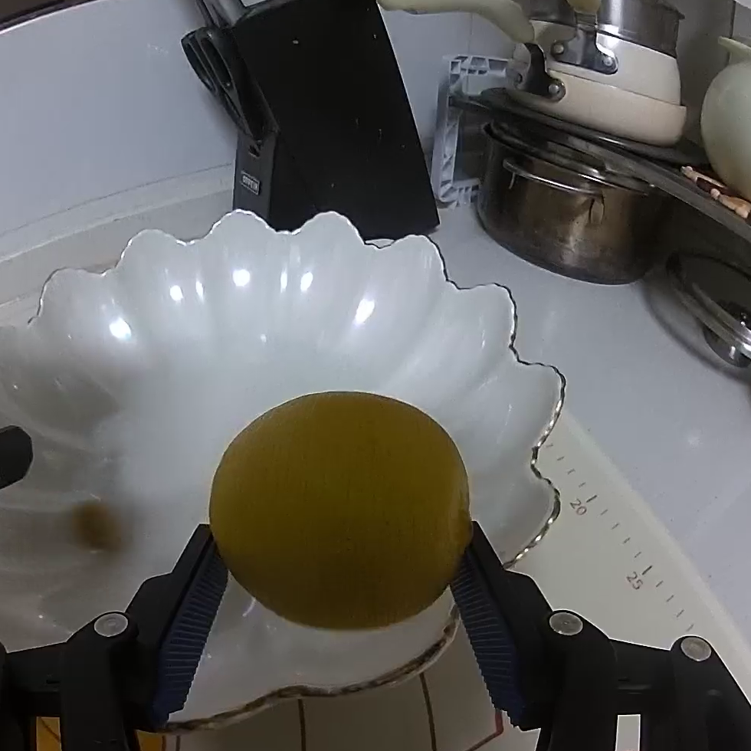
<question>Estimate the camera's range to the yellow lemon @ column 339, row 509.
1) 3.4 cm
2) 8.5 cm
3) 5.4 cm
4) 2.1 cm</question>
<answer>2</answer>
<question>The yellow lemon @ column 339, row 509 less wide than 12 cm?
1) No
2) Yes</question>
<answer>2</answer>
